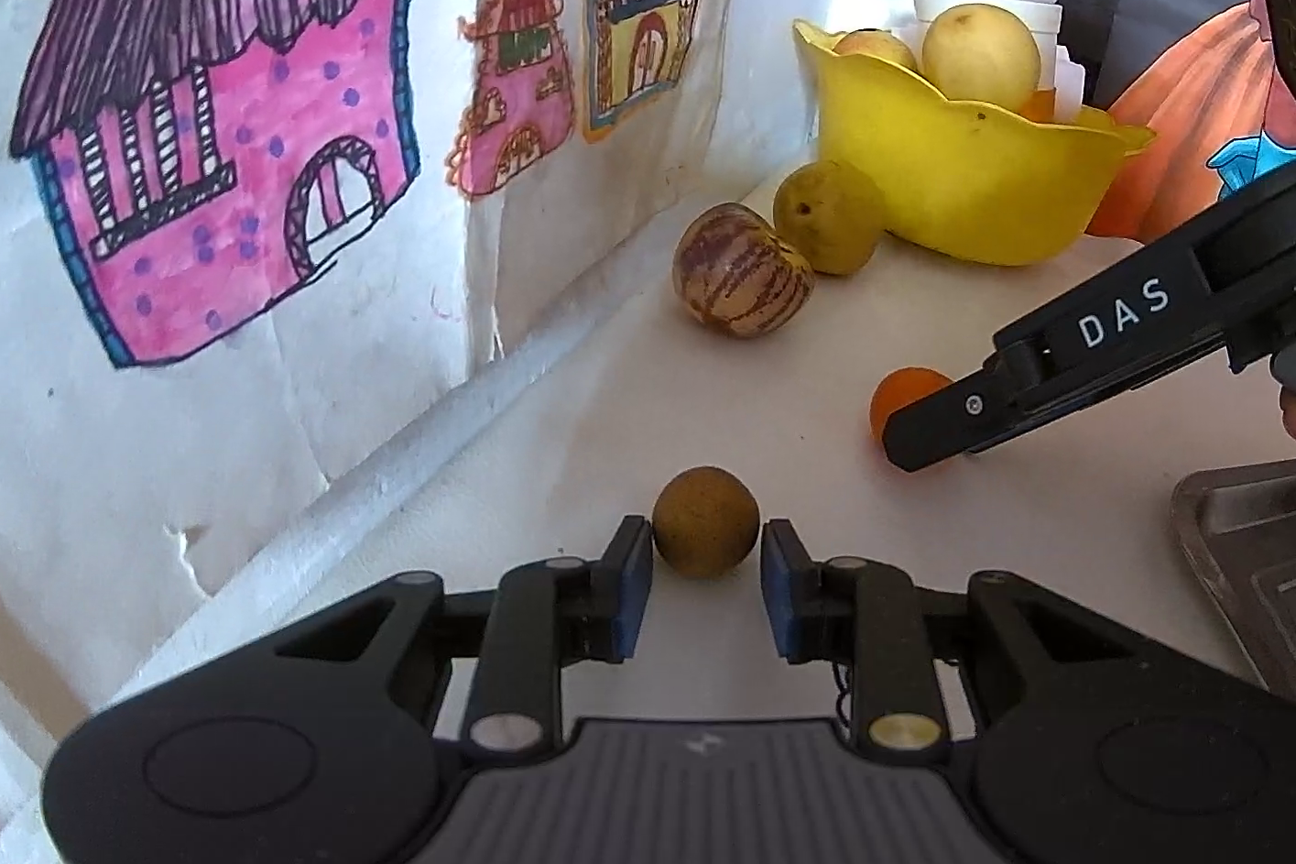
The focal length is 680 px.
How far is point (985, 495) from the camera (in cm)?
20.7
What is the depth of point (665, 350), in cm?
24.3
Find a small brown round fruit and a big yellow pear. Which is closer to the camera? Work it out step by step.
Small brown round fruit: pixel (706, 514), depth ≈ 14.7 cm
Big yellow pear: pixel (981, 55), depth ≈ 25.2 cm
Compare the depths: 14.7 < 25.2
Answer: small brown round fruit
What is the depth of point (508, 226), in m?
0.16
